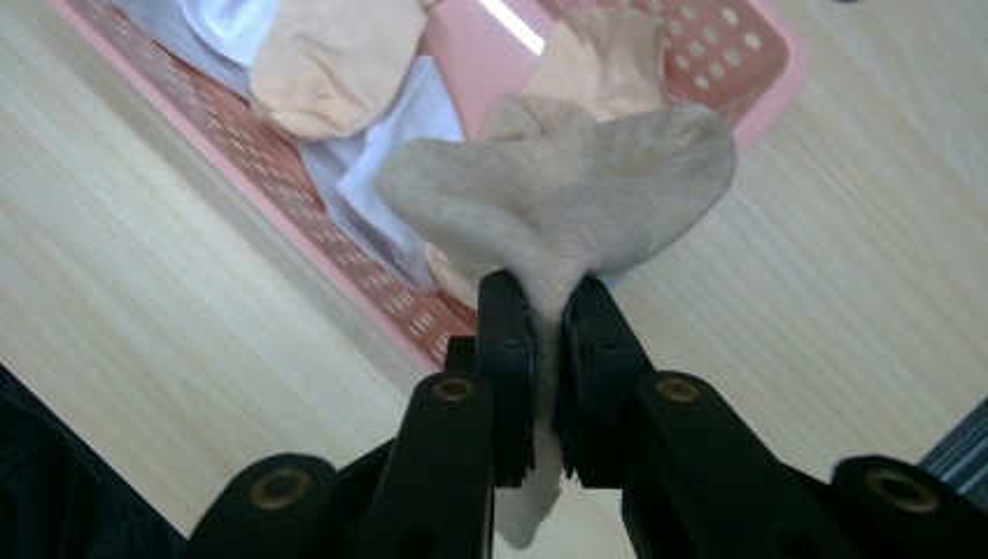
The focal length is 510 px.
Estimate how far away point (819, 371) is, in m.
0.302
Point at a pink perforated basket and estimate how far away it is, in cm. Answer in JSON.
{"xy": [735, 57], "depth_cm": 24.0}
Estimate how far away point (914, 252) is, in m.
0.301
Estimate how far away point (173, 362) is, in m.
0.293
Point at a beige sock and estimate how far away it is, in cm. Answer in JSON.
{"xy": [341, 43], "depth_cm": 26.6}
